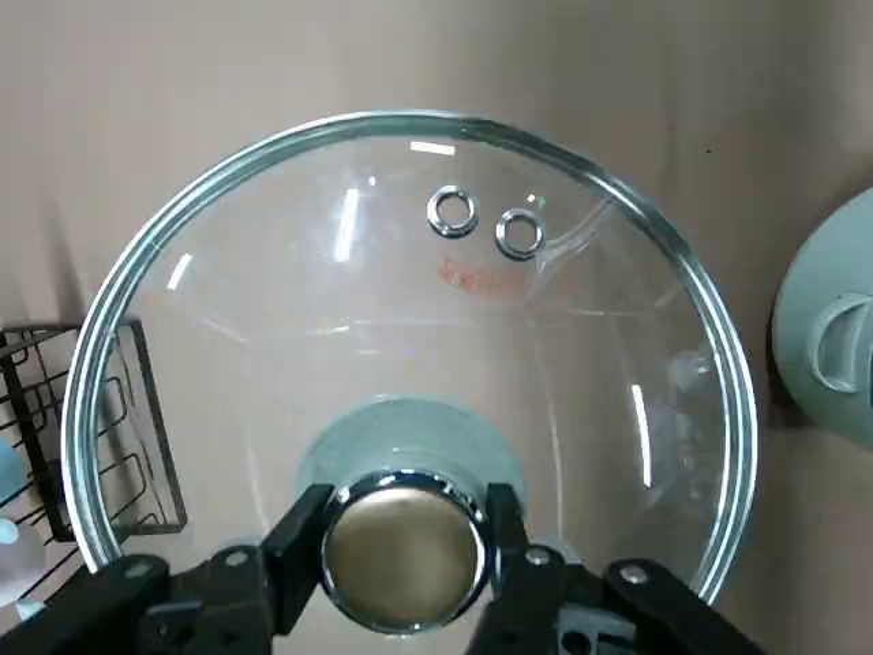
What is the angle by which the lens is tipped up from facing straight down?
14°.
